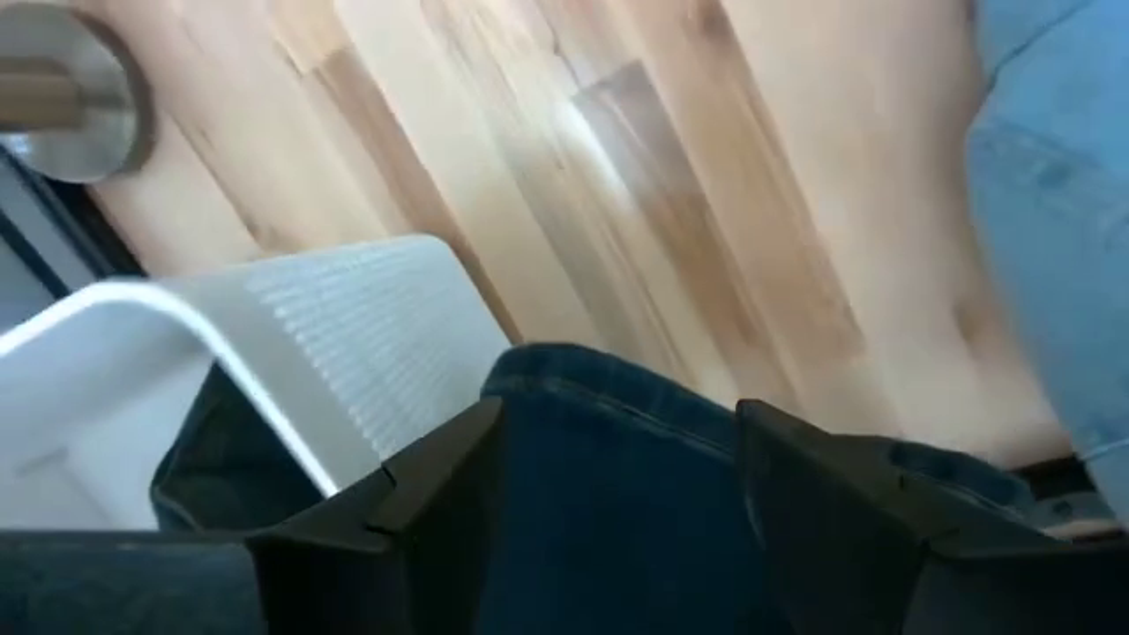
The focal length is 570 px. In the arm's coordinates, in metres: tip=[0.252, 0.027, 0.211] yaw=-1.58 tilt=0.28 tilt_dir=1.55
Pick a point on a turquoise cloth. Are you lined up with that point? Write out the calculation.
Turquoise cloth: at (1048, 138)
Spot straight below the gripper: (702, 226)
Offset right in the picture ≈ 0.128 m
Offset up in the picture ≈ 0.047 m
Picture right, in the arm's axes = (cos(yaw), sin(yaw)) = (cos(-1.58), sin(-1.58)) = (-0.009, -1.000)
Picture up, in the arm's axes = (-sin(yaw), cos(yaw)) = (1.000, -0.009)
Move = offset right × picture right + offset up × picture up = 0.128 × (-0.009, -1.000) + 0.047 × (1.000, -0.009) = (0.046, -0.128) m
Goal = tip + move = (0.252, 0.027) + (0.046, -0.128) = (0.298, -0.101) m
Length of the move = √(0.046² + (-0.128)²) = 0.136 m
Lined up (within 0.02 m)? 0.136 ≥ 0.02, so no
